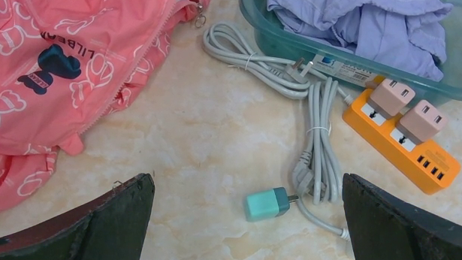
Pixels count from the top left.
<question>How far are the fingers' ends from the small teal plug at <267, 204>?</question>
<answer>The gap is 0.210 m.</answer>
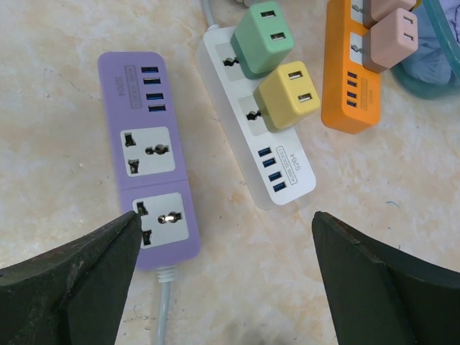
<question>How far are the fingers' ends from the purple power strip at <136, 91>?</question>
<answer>The gap is 0.132 m.</answer>
